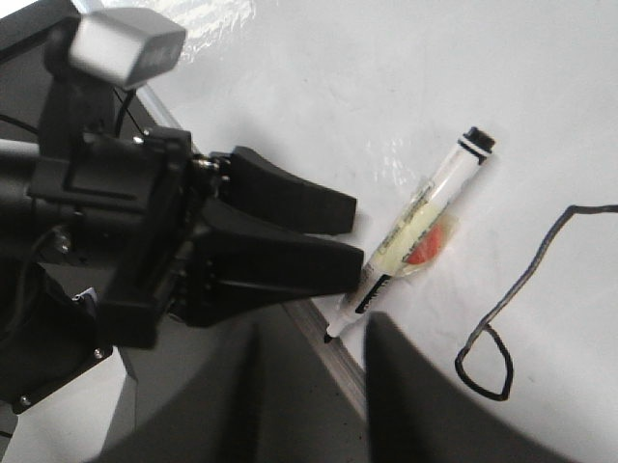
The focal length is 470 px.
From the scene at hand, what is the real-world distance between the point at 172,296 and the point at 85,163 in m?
0.071

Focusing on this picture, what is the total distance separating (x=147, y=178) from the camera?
8.27 inches

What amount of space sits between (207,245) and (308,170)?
13.7 cm

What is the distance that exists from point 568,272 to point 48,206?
0.233 meters

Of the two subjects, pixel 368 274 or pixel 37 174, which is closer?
pixel 37 174

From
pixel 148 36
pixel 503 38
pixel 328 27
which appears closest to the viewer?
pixel 148 36

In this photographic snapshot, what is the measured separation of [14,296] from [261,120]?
0.223 metres

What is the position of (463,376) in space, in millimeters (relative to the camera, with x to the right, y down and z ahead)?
(73, 75, 231)

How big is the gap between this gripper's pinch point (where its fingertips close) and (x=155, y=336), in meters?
0.090

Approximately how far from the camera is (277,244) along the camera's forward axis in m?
0.207

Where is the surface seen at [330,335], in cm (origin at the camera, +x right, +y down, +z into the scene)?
(1.1, 6.8, 28.4)

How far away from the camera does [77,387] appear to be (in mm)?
424

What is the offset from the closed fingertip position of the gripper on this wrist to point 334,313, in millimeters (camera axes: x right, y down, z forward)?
(13, 25, 174)

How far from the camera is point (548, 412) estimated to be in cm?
20.5

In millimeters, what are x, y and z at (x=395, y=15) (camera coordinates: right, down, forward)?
(50, -125, 288)

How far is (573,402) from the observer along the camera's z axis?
199 mm

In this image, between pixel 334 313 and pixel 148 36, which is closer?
pixel 148 36

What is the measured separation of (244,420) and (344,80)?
10.28 inches

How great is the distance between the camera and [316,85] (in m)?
0.328

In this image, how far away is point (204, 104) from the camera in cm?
42.3

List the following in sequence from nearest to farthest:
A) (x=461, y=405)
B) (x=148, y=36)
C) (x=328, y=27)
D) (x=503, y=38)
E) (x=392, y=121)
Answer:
1. (x=461, y=405)
2. (x=148, y=36)
3. (x=503, y=38)
4. (x=392, y=121)
5. (x=328, y=27)

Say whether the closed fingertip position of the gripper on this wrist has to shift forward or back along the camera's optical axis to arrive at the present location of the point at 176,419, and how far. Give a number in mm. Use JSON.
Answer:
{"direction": "back", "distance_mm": 46}

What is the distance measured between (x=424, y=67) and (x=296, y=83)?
0.106m

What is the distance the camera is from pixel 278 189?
0.779ft

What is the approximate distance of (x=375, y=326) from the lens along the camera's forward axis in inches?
4.06

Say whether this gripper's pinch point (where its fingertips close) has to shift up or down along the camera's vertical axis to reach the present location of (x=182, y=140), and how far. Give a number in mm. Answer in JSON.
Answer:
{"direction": "up", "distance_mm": 69}

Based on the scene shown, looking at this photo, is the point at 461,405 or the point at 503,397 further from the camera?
the point at 503,397
